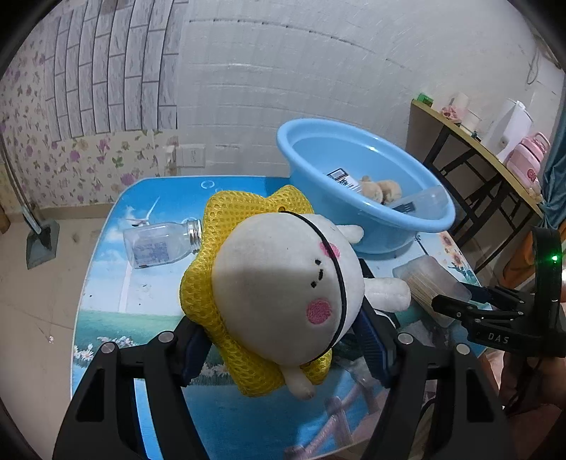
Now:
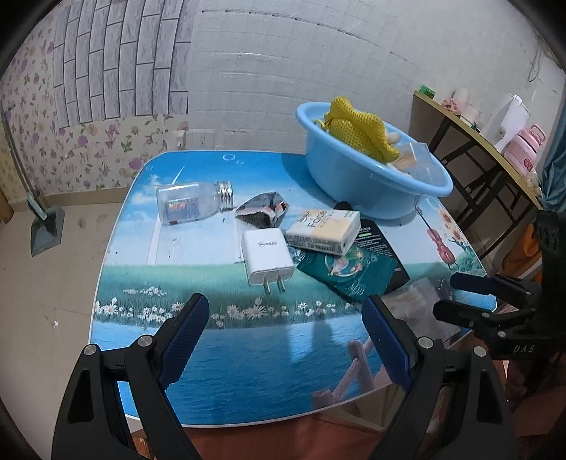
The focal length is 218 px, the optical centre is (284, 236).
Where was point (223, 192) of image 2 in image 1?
[192, 233]
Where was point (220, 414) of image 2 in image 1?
out of view
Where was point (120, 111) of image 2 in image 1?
[110, 126]
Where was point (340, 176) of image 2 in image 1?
[324, 209]
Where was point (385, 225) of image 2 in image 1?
[377, 259]
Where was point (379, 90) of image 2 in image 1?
[375, 99]
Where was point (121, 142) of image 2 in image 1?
[112, 157]
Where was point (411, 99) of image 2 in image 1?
[409, 108]
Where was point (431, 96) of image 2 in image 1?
[429, 104]
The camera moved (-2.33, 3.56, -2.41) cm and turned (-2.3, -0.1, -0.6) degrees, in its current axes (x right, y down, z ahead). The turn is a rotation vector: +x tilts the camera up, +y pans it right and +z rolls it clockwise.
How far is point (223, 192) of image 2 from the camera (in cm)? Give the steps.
In image 1: (192, 233)
Lens distortion: too large to triangulate
Depth ≈ 21.9 cm
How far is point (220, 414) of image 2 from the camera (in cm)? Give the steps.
In image 1: out of view, so can't triangulate
Depth ≈ 11.2 cm
